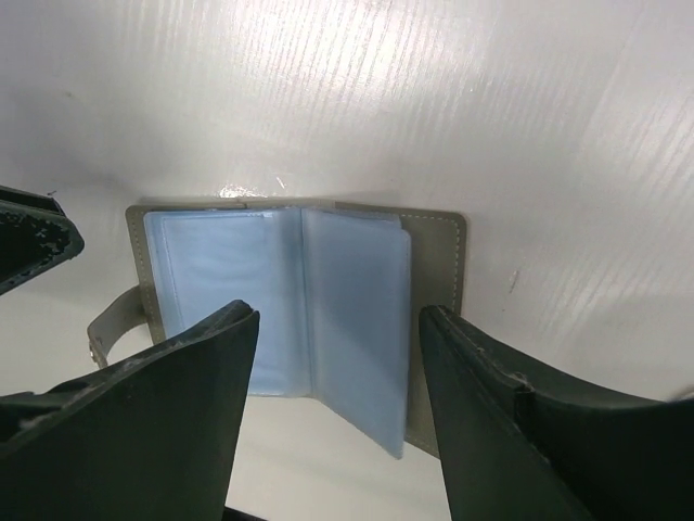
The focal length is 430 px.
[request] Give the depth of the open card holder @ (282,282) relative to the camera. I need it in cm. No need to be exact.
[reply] 20 centimetres
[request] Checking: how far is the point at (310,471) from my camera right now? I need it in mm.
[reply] 237 millimetres
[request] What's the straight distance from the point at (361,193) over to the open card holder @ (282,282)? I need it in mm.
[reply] 55 millimetres
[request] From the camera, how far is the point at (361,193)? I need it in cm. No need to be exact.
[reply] 18 centimetres
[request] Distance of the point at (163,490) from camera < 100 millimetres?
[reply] yes
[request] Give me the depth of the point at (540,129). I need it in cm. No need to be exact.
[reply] 17 centimetres
